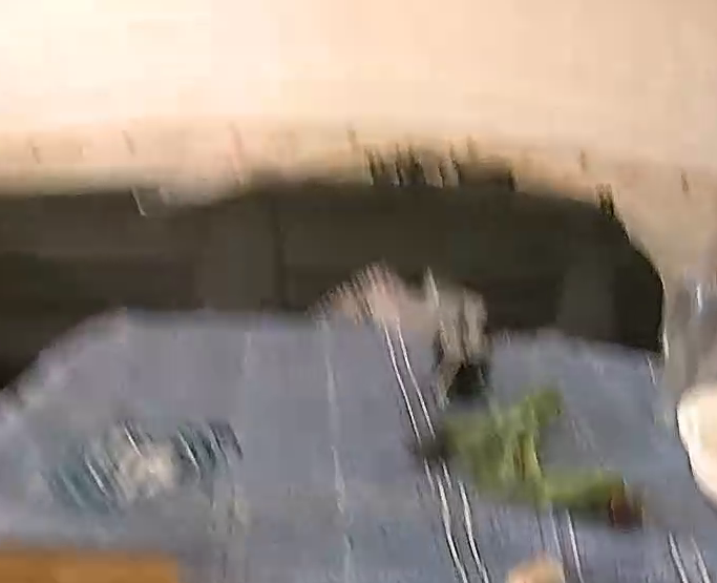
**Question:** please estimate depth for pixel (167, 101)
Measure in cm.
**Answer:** 161.7 centimeters.

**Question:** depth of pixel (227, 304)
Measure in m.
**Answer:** I'd say 1.422 meters.

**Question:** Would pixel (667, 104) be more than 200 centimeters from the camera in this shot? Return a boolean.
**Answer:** false

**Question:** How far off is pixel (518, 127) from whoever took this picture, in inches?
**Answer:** 62.9 inches or so.

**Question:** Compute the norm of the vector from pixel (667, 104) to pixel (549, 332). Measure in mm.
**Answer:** About 738 millimeters, straight-line.

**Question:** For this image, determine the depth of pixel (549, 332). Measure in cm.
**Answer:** Approximately 143.0 centimeters.

